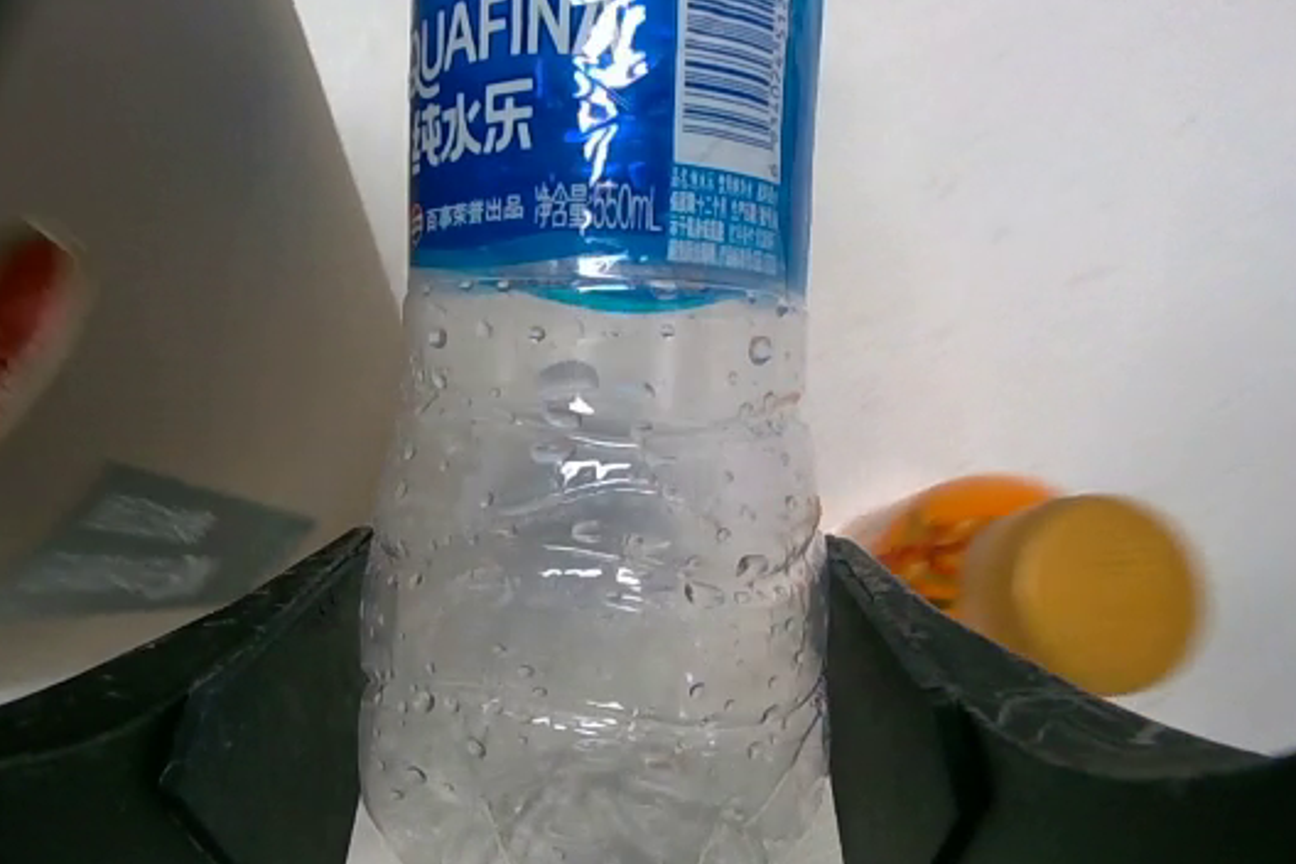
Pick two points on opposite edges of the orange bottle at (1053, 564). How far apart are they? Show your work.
Real span ≈ 6.9 cm
Endpoints: (922, 493), (1191, 639)
Span in pixels = √((1191 − 922)² + (639 − 493)²) = 306 px
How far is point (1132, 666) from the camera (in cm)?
17.8
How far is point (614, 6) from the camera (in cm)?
10.9
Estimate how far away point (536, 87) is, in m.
0.112
